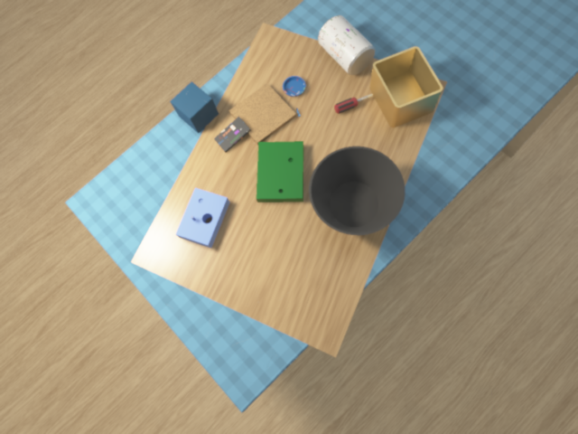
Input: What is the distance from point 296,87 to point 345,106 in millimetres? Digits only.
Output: 122
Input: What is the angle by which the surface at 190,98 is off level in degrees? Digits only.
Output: 0
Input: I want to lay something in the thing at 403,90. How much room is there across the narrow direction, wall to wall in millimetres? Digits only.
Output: 92
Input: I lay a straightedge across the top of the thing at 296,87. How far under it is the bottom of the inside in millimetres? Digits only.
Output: 8
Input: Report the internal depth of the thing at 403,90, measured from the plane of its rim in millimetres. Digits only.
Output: 75
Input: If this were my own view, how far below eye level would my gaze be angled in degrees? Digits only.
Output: 72
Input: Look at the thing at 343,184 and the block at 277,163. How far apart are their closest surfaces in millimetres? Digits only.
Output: 39
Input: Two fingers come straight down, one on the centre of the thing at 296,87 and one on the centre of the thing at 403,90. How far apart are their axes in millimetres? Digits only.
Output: 231
